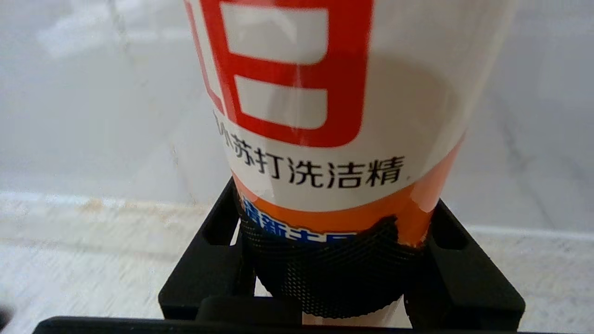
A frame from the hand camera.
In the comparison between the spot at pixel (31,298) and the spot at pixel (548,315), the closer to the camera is the spot at pixel (548,315).
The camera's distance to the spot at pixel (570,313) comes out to nineteen centimetres.
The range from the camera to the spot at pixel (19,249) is twenty-five centimetres.
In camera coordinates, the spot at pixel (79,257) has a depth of twenty-four centimetres.
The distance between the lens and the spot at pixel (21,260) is twenty-four centimetres.
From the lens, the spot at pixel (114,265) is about twenty-four centimetres away.
